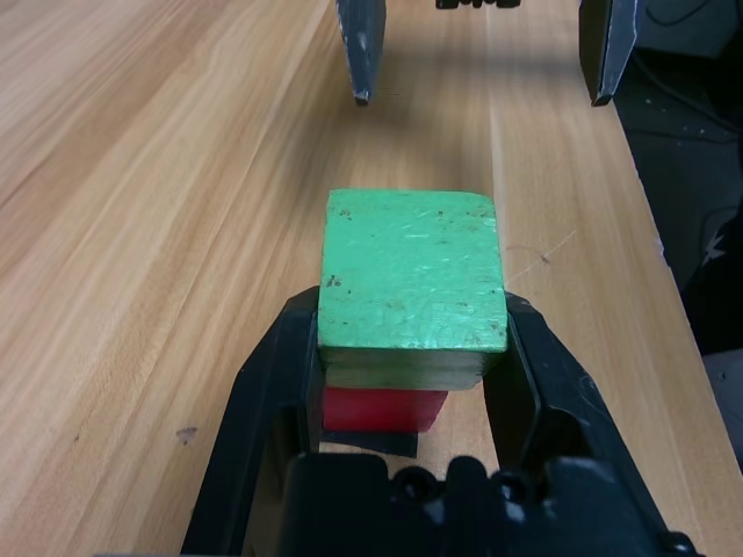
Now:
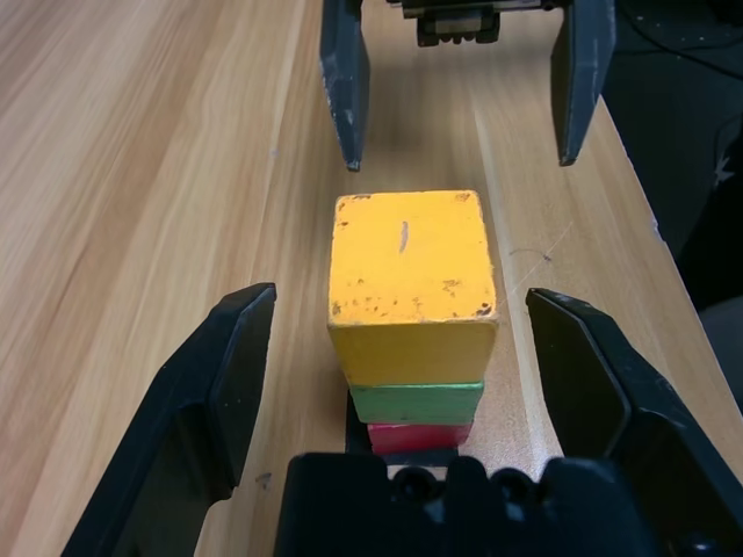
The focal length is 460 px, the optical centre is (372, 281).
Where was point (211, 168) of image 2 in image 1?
[206, 109]
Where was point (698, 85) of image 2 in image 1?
[695, 168]
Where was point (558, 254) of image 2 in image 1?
[558, 258]
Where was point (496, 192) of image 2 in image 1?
[501, 187]
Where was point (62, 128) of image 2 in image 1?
[55, 41]
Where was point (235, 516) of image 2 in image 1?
[142, 468]
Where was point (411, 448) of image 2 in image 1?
[365, 423]
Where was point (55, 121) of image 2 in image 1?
[49, 33]
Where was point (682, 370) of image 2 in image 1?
[674, 397]
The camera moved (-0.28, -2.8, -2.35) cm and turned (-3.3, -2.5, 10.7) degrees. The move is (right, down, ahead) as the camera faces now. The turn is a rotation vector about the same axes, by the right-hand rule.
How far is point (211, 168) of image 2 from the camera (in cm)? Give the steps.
In image 1: (206, 109)
Lens distortion: small
With the camera's turn undone = (206, 109) rotated by (3.3, 2.5, -10.7) degrees = (194, 114)
Shift in y = 114 - 168 = -54 px
Pixels from centre = 114 - 281 = -167 px
Depth = (focal length * move down - pixels from centre * move ahead) / shift = (460 * (-2.8) - (-167) * (-2.35)) / (-54) = (-1288 - 392.45) / (-54) = -1680.45 / (-54) = 31.1 cm
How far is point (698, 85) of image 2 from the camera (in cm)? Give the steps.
In image 1: (695, 168)
Lens distortion: small
With the camera's turn undone = (695, 168) rotated by (3.3, 2.5, -10.7) degrees = (702, 72)
Shift in y = 72 - 85 = -13 px
Pixels from centre = 72 - 281 = -209 px
Depth = (focal length * move down - pixels from centre * move ahead) / shift = (460 * (-2.8) - (-209) * (-2.35)) / (-13) = (-1288 - 491.15) / (-13) = -1779.15 / (-13) = 136.9 cm
